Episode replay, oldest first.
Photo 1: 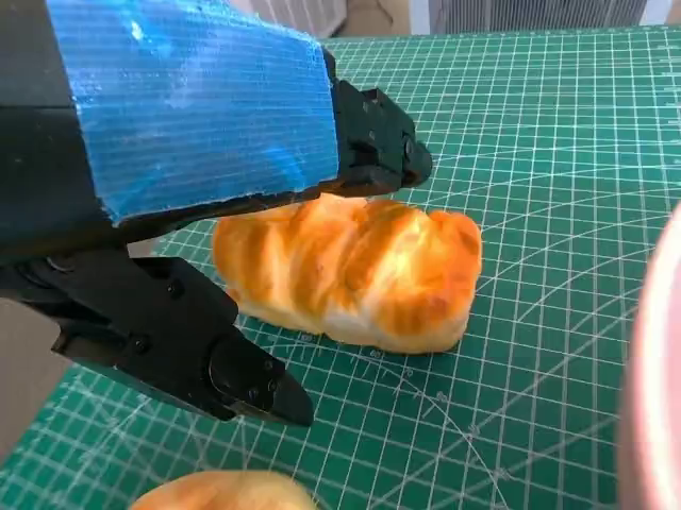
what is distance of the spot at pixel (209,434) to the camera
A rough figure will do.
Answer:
Its depth is about 7 inches.
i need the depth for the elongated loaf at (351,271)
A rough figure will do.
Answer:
Maybe 6 inches.
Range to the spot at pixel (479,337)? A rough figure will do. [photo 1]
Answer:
About 7 inches from the camera.
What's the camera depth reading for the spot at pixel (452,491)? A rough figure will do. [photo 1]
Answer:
That's 5 inches.
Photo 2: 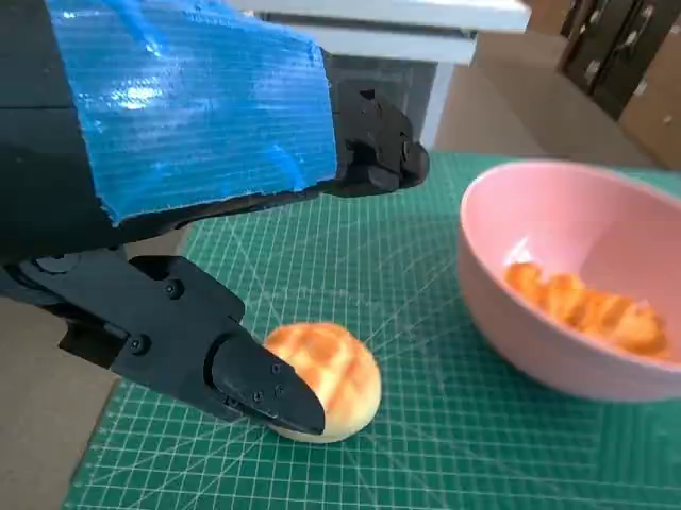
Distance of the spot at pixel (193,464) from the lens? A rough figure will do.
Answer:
It's 9 inches away.
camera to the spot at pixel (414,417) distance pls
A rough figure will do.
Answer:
Close to 10 inches.
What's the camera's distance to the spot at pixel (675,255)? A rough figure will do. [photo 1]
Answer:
Somewhere near 3 inches.
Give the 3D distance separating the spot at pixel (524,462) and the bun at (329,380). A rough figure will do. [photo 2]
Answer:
It's about 5 inches.
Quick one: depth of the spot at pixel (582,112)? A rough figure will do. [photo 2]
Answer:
Close to 93 inches.
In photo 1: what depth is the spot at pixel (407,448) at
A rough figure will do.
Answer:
6 inches or so.
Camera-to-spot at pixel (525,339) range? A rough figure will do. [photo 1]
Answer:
I'd say 6 inches.
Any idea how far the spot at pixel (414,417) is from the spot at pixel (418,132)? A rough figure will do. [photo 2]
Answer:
approx 48 inches
